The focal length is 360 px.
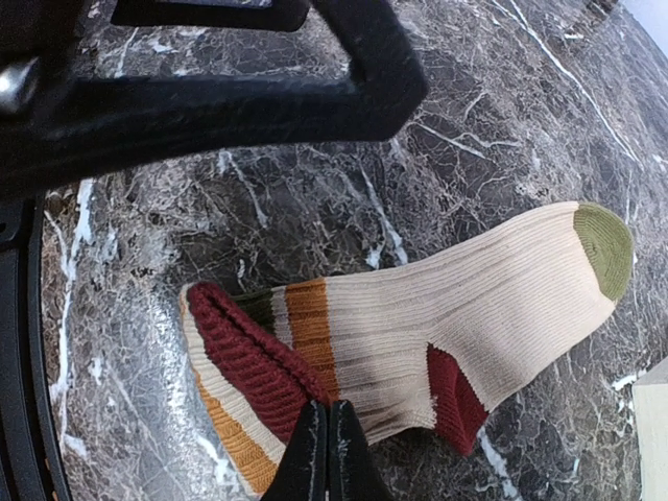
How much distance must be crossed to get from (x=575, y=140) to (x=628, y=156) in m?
0.07

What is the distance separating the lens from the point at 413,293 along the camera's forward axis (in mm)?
157

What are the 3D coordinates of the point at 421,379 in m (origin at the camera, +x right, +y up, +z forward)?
(0.040, -0.053, 0.138)

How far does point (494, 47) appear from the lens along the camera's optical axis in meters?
0.23

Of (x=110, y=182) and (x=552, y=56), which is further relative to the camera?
(x=552, y=56)

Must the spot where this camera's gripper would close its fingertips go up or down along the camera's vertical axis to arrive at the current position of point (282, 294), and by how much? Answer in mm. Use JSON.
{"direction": "up", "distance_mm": 34}

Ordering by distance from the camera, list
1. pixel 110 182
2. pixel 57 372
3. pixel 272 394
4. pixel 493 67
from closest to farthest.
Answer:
1. pixel 272 394
2. pixel 57 372
3. pixel 110 182
4. pixel 493 67

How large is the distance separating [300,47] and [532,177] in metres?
0.17

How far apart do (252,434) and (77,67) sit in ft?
0.88

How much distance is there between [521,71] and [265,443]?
0.29 meters

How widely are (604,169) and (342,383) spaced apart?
23.6 cm

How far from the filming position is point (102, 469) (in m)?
0.12

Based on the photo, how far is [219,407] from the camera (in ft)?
0.44

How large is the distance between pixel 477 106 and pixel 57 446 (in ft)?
1.01

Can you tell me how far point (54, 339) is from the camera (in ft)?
0.46

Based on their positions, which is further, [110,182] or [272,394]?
[110,182]

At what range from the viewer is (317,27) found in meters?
0.22

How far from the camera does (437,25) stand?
23.0 cm

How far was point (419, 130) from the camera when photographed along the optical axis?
0.19 metres

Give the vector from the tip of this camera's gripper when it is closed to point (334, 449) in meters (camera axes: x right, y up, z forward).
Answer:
(0.002, 0.007, -0.021)

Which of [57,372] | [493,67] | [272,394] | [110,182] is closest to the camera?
[272,394]

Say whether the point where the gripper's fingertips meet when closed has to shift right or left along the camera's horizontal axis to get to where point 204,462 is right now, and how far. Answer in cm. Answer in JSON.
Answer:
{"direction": "left", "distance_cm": 5.3}

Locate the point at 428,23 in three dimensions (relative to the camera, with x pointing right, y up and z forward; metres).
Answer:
(0.080, 0.175, 0.230)

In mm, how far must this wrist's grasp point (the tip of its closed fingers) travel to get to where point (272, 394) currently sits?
19

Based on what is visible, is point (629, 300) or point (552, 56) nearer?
point (629, 300)

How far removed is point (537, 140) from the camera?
20.1 cm

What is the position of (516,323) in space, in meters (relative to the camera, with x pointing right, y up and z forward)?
(0.093, -0.035, 0.156)
